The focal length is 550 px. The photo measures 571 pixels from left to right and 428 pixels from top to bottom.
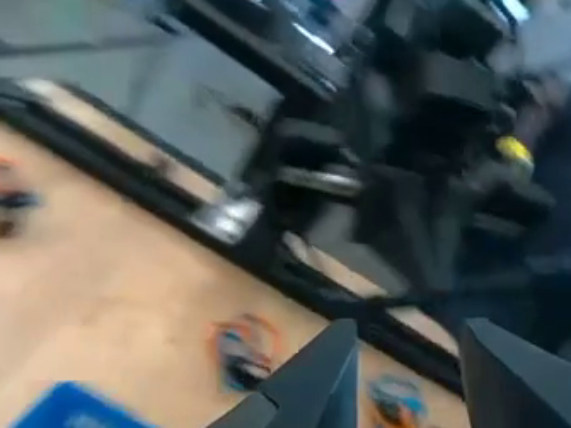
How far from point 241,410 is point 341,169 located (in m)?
0.295

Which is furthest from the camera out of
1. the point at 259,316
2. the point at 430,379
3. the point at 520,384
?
the point at 430,379

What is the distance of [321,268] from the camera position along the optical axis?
781mm

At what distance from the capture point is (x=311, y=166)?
13.27 inches

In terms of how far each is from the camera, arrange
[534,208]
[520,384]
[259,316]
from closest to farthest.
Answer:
[520,384], [534,208], [259,316]

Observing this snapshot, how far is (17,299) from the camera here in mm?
481

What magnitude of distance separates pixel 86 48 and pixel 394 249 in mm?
3413

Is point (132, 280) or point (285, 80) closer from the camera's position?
point (132, 280)

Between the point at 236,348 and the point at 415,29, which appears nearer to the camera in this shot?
the point at 415,29

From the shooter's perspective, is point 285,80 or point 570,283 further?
point 285,80

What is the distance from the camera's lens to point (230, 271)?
26.97 inches

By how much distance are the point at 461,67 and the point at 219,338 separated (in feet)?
1.192

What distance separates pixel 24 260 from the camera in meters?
0.524

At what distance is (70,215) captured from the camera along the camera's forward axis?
61.4 centimetres

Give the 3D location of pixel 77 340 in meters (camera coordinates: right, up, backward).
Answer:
(-0.170, -0.105, -0.474)

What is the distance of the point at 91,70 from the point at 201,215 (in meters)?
2.677

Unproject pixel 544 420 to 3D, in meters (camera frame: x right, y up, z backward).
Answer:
(0.033, -0.026, -0.064)

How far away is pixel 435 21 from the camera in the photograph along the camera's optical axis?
36.4cm

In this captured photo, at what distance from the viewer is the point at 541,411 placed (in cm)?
6.5

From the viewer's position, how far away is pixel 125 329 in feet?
1.677

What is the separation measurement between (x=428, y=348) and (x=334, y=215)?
464 mm

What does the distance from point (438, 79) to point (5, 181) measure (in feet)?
1.558

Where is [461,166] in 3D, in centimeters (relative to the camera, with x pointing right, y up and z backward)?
(11.2, 3.1, -34.5)
